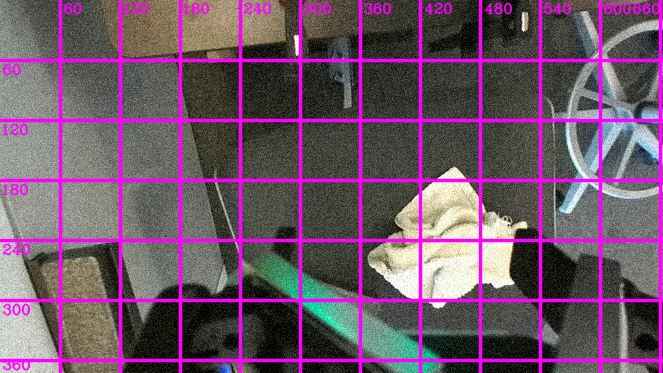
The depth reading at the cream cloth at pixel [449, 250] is 57.5 cm.
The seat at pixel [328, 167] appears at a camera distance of 54.8 cm.
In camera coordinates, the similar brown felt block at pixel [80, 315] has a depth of 40.5 cm.
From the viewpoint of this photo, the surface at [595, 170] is 150.8 cm away.
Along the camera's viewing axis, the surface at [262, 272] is 11.3 cm out.
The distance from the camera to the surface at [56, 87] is 50.3 cm.
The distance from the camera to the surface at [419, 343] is 7.9 cm.
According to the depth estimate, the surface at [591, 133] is 153.7 cm from the camera.
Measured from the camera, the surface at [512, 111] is 59.3 cm away.
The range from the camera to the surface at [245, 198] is 54.6 cm.
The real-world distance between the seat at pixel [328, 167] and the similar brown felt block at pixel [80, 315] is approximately 32.6 cm.
